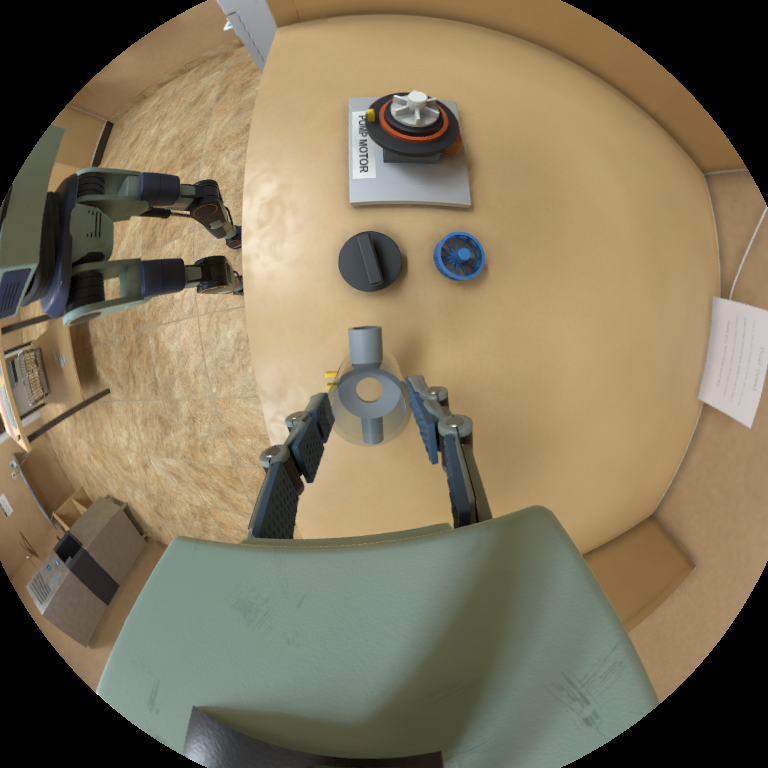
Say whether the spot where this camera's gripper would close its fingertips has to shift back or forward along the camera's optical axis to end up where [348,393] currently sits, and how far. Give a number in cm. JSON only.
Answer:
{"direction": "forward", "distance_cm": 3.7}

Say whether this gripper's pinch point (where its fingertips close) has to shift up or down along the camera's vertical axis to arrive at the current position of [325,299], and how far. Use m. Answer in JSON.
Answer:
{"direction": "up", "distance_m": 0.102}

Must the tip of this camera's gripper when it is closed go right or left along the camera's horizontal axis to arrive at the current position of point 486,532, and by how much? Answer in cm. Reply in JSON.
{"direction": "right", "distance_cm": 2.9}

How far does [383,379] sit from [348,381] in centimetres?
2.8

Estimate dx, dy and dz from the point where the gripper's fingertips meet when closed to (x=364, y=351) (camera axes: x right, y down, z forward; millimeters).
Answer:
(-3, -40, 1)

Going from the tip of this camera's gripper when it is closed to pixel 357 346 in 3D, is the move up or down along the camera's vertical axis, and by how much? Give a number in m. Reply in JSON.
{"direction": "up", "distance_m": 0.044}

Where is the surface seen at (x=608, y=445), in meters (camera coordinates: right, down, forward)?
(0.400, 0.110, 0.320)

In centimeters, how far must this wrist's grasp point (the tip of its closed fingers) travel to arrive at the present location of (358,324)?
11.3

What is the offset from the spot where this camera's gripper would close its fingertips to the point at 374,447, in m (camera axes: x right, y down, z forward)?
(-0.001, 0.057, 0.128)

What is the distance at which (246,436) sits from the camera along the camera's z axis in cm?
126.2

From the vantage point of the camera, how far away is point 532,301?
0.797ft

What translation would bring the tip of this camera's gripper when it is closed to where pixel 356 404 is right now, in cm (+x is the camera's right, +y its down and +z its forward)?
(-1.2, -0.1, 4.0)

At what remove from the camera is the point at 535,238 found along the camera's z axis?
218 millimetres

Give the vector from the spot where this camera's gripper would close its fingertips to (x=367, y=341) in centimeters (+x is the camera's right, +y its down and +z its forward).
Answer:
(0.0, -4.7, -0.1)

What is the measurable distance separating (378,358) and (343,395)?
1.98 inches

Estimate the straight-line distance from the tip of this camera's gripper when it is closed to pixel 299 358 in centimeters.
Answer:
12.8

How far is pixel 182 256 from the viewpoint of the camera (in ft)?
3.013

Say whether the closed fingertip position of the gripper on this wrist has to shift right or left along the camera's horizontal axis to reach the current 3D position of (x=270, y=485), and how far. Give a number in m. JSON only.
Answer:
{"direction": "left", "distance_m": 0.035}

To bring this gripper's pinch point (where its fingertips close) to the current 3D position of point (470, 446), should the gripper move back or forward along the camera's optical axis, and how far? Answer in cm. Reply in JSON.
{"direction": "back", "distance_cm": 6.5}

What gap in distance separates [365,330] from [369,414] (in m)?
0.077
